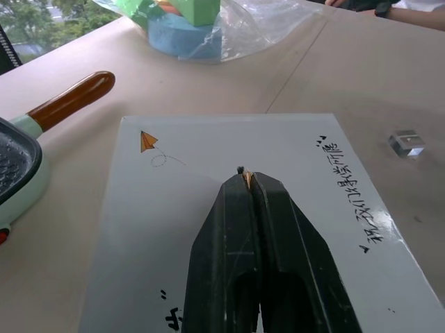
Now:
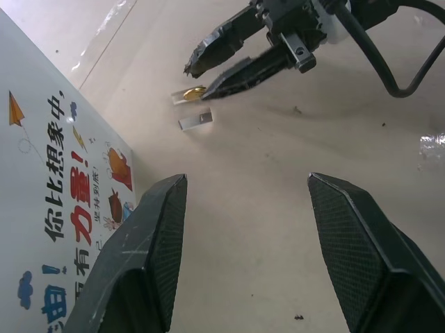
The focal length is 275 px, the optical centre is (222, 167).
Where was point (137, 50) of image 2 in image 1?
hidden
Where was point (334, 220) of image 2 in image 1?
on the gripper
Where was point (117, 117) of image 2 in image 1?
hidden
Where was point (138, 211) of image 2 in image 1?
on the gripper
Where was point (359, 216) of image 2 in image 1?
on the gripper
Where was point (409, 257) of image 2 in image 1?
on the gripper
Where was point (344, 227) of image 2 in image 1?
on the gripper
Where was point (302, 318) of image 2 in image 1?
out of view
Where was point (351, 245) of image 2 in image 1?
on the gripper
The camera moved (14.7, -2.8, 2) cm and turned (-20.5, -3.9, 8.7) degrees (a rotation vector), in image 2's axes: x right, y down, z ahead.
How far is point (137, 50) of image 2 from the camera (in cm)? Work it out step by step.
In image 1: hidden, so can't triangulate
Depth ≈ 29.8 cm
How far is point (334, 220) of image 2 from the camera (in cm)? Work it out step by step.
In image 1: it moves with the camera, so can't triangulate
Depth ≈ 8.2 cm
